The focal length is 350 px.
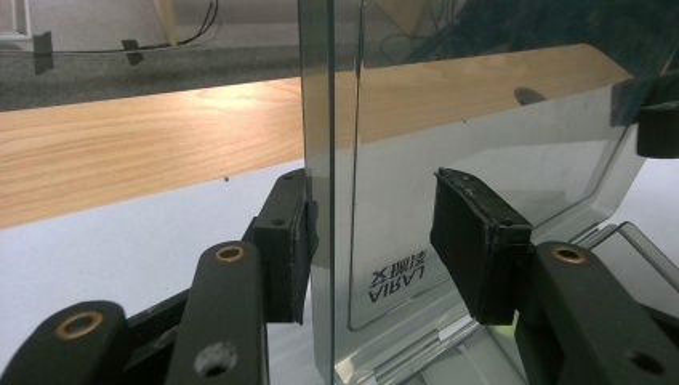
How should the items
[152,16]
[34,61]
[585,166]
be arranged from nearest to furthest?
[585,166], [34,61], [152,16]

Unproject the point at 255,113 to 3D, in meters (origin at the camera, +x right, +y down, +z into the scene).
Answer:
(-0.065, -0.061, 0.267)

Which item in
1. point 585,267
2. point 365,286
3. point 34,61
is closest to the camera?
point 585,267

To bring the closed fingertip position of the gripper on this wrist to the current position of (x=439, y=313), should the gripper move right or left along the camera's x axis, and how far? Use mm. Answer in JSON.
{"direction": "right", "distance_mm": 29}

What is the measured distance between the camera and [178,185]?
0.214m

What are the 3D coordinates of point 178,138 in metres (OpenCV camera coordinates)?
(-0.109, -0.036, 0.234)

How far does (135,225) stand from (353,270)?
125 millimetres

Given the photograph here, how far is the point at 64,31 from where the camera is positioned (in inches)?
48.37

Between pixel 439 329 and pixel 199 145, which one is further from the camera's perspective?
pixel 199 145

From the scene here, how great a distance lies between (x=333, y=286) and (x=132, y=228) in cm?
12.2

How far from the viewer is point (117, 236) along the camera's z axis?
16.4cm

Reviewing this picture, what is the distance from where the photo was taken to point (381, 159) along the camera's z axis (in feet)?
0.304

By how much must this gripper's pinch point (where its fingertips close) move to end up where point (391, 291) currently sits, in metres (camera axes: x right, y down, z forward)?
(0.008, 0.032, 0.007)

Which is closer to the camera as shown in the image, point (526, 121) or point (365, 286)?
point (365, 286)

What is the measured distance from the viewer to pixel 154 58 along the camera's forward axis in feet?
4.112

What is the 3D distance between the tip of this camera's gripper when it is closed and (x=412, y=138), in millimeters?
25

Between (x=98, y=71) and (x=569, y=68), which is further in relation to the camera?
(x=98, y=71)

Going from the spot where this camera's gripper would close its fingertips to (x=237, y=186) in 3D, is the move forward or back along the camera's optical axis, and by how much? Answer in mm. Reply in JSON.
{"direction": "forward", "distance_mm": 87}

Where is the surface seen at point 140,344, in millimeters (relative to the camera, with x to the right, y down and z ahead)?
(-35, 26, 60)

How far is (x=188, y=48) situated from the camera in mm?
1328

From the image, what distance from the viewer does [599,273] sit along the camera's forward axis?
62 millimetres

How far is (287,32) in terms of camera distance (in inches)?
61.11

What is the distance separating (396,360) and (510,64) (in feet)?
0.345

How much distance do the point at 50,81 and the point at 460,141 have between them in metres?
1.395

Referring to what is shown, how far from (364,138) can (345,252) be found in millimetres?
32

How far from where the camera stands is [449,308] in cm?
14.0

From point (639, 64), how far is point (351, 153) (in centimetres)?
17.4
